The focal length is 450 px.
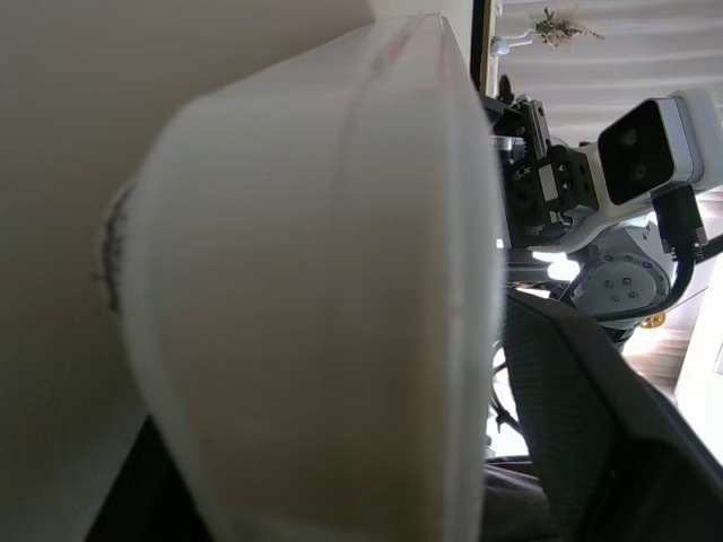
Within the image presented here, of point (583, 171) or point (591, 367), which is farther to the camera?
point (583, 171)

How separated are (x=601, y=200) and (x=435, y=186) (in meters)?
0.213

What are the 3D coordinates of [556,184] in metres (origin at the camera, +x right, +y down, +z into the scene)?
(0.100, -0.046, 0.228)

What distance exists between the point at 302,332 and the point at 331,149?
0.83 inches

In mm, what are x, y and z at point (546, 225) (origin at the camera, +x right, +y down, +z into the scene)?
(96, -25, 232)

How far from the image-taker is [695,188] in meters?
0.197

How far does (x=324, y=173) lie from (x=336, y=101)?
0.011m

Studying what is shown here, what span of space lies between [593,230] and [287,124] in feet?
0.719

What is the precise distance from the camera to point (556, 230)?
0.232 m

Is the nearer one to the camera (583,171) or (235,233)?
(235,233)

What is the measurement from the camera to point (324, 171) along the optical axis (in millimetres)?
50

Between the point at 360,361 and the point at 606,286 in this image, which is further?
the point at 606,286

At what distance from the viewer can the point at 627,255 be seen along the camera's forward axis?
246 millimetres

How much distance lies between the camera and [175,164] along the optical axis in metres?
0.053

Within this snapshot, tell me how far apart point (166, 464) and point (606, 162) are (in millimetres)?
236

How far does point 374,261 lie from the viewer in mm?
49

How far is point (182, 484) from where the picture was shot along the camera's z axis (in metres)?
0.063

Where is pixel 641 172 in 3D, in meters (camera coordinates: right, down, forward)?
(0.130, -0.047, 0.205)

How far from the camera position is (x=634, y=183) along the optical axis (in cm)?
20.9

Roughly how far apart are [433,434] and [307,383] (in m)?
0.016

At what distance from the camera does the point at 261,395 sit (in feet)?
0.173
